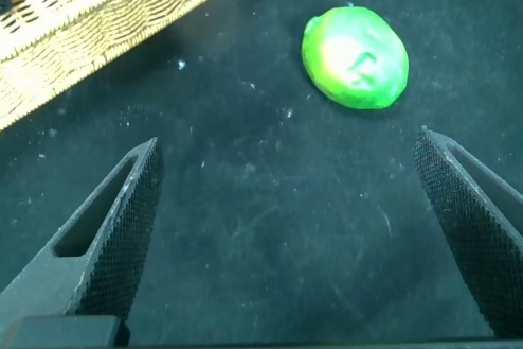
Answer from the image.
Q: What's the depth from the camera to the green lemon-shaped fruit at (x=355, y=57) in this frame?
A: 0.230 m or so.
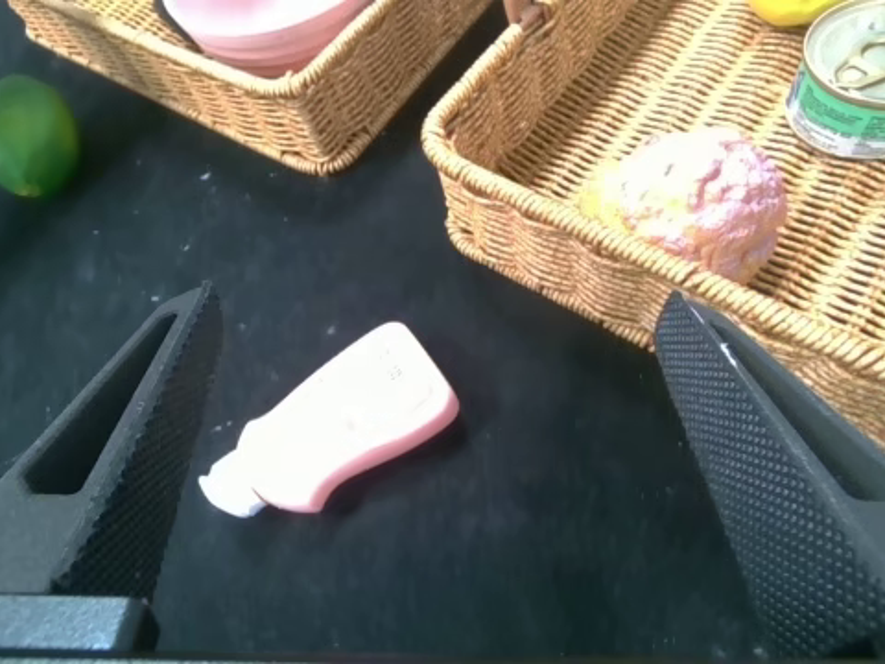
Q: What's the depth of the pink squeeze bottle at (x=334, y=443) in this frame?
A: 0.252 m or so.
